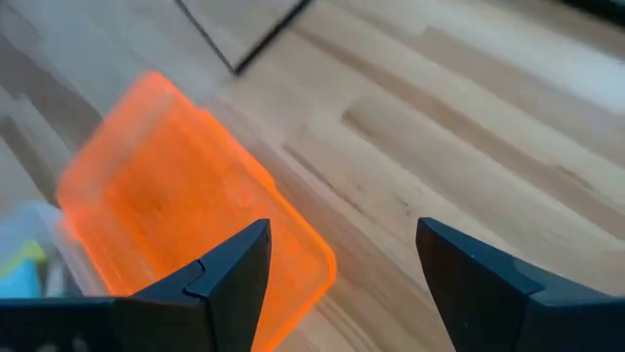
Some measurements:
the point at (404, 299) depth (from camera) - 21.1 cm.
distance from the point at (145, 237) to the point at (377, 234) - 18.4 cm.
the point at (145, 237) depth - 25.4 cm.
